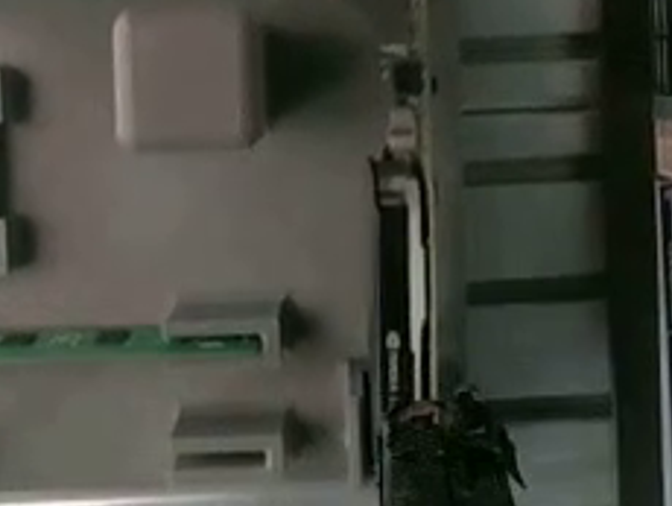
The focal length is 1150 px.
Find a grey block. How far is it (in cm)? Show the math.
Pixel: (188, 54)
Opposite edges: (185, 2), (191, 148)
Size in pixels = √((191 - 185)² + (148 - 2)²) = 146 px
Actual size ≈ 2.9 cm
Distance = focal length · actual size / size in pixels = 1150 · 2.9 / 146 = 22.8 cm
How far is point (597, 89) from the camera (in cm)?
37.8
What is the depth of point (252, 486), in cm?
38.0
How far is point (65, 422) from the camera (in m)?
0.37
